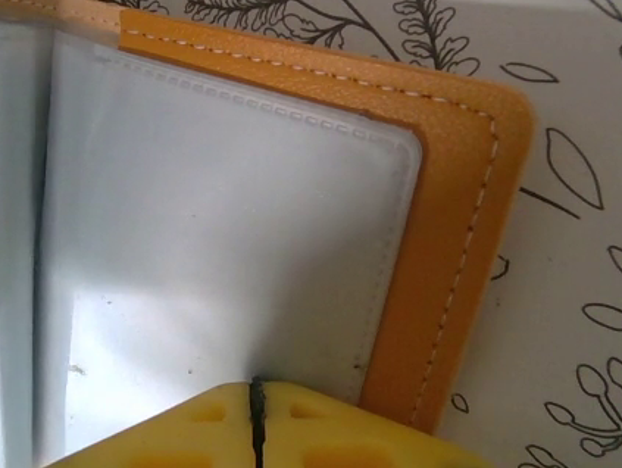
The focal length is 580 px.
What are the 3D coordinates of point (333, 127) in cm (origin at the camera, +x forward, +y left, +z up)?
(7.5, -0.3, 1.4)

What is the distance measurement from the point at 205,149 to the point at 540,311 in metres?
0.05

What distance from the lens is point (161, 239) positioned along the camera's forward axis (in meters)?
0.09

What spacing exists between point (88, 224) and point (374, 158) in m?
0.05

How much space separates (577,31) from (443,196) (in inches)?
0.99

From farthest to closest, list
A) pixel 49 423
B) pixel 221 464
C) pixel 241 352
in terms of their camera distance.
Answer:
1. pixel 49 423
2. pixel 241 352
3. pixel 221 464

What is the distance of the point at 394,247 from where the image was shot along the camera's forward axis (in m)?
0.08

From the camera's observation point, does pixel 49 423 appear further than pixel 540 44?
Yes

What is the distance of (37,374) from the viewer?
0.371 ft

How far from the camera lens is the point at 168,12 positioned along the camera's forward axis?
8.8 cm

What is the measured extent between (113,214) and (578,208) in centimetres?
6.8

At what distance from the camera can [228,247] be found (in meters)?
0.09

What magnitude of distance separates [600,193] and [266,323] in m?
0.05

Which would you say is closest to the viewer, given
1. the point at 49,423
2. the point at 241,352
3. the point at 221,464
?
the point at 221,464

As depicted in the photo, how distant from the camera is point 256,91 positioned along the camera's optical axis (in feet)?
0.25

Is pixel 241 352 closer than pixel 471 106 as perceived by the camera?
No

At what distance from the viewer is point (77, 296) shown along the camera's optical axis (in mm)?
101

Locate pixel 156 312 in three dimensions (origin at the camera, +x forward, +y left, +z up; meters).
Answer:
(0.096, 0.026, -0.013)

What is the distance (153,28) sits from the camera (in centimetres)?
8.1

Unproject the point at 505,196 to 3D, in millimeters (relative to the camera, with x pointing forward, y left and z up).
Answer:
(72, -23, 5)

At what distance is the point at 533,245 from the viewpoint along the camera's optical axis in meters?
0.08

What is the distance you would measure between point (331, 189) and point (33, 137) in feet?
0.18

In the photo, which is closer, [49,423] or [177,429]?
[177,429]
